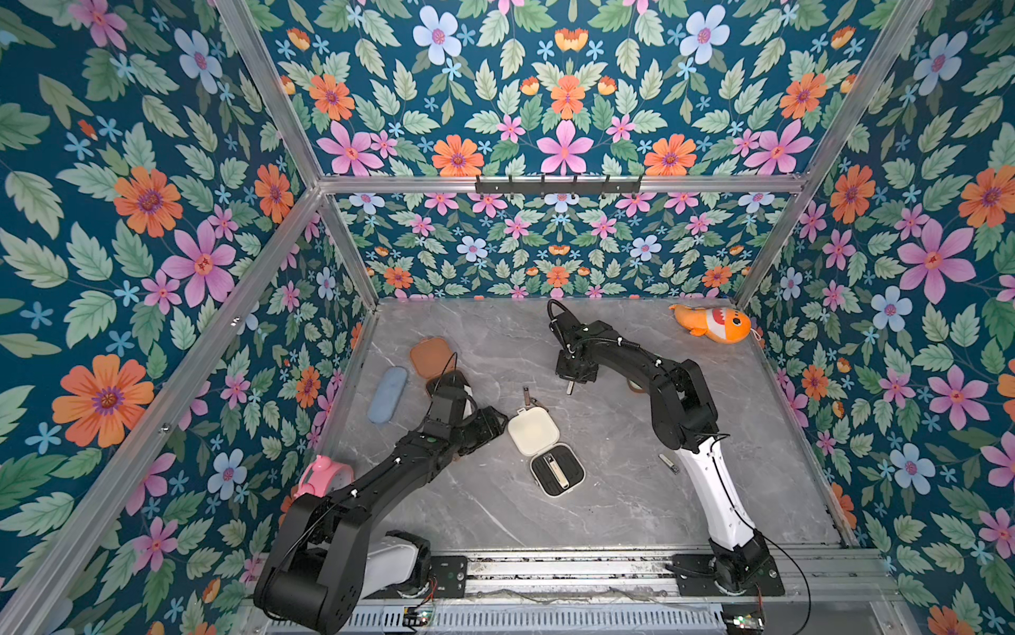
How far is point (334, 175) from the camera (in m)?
0.950
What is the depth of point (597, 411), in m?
0.984
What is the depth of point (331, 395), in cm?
106.0
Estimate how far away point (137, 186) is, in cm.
54.8
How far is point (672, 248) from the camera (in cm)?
112.4
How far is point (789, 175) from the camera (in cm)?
94.6
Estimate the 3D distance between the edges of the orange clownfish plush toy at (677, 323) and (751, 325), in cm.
19.0
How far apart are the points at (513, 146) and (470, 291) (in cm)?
48.4
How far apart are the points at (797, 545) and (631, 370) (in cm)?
54.9
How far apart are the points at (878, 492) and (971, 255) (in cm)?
47.8
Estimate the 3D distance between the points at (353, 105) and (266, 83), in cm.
15.9
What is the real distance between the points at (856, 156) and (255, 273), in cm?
125.0
